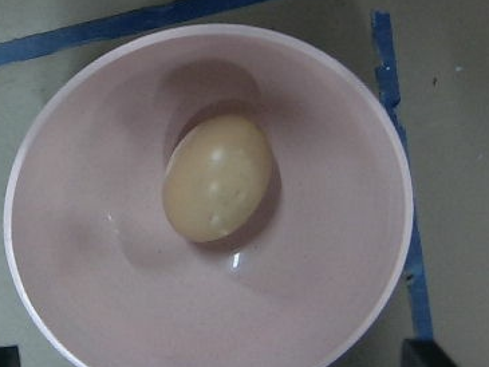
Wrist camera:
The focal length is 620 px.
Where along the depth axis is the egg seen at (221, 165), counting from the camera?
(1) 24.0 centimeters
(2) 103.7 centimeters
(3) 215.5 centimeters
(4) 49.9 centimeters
1
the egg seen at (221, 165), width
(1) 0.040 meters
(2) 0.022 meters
1
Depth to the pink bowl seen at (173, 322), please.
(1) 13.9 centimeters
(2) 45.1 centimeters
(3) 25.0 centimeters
3
